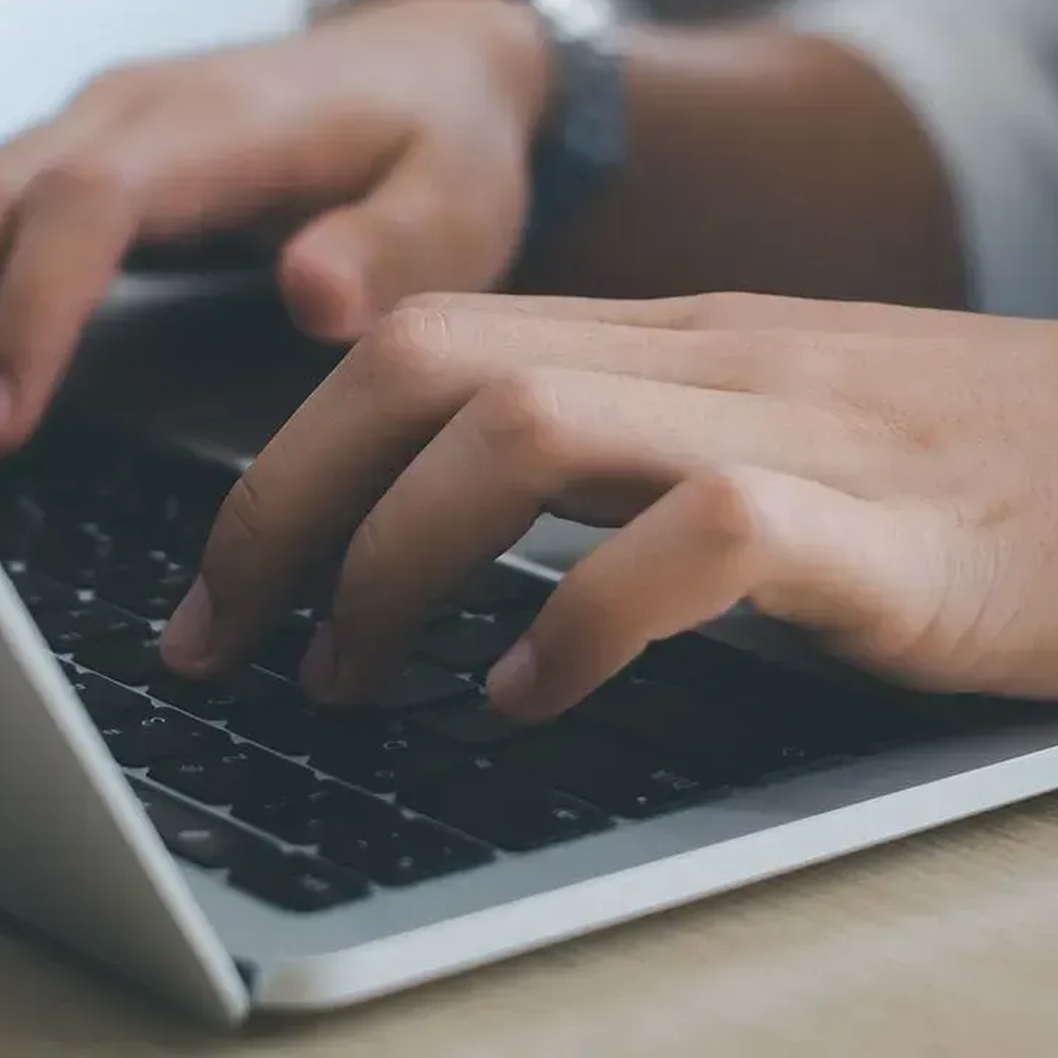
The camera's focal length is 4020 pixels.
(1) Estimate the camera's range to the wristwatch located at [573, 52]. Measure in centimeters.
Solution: 91.6 centimeters
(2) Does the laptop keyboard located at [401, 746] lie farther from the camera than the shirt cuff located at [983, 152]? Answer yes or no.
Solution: no
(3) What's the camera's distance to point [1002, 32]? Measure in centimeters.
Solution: 106.5 centimeters
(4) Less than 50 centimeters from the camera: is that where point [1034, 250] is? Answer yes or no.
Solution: no
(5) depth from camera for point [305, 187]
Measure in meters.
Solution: 0.832 meters
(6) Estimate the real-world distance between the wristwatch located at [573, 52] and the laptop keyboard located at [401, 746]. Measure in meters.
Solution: 0.348 meters
